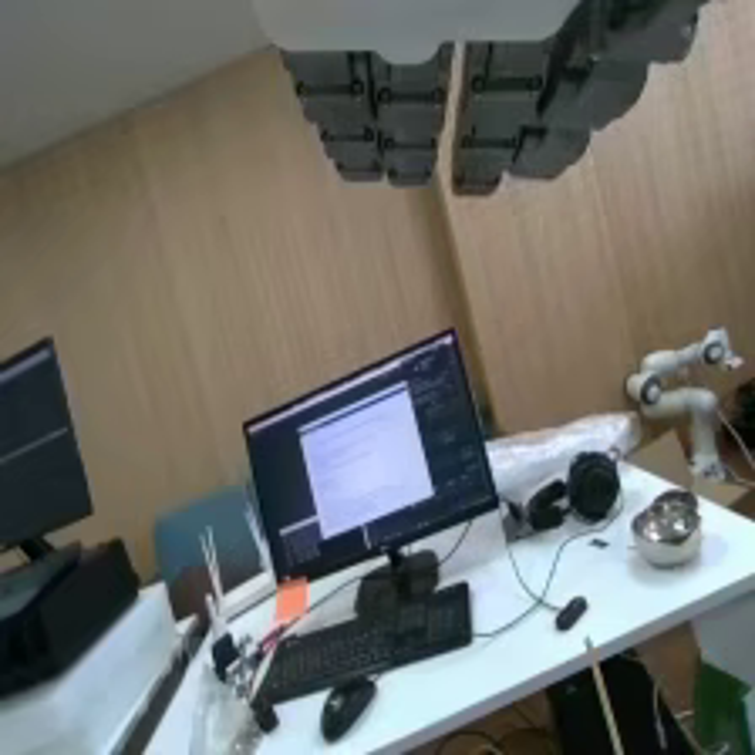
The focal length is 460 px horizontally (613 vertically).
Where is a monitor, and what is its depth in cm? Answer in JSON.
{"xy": [362, 456], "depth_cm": 107.5}
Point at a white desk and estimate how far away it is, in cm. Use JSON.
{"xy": [490, 665], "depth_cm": 75.0}
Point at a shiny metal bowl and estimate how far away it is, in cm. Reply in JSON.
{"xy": [669, 527], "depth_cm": 80.3}
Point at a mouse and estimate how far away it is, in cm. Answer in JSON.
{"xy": [348, 709], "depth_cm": 75.6}
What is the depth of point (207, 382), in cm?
267.2
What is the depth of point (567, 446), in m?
1.121
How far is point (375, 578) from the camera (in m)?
1.120
